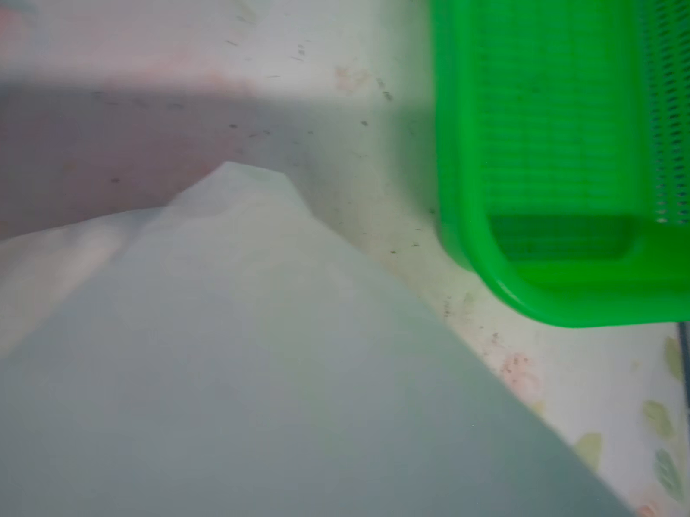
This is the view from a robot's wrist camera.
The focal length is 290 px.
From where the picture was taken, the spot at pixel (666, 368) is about 27 cm away.
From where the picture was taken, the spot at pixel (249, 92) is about 24 cm away.
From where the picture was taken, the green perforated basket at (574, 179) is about 27 cm away.
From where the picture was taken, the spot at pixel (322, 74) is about 25 cm away.
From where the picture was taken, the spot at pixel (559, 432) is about 25 cm away.
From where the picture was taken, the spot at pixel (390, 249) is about 24 cm away.
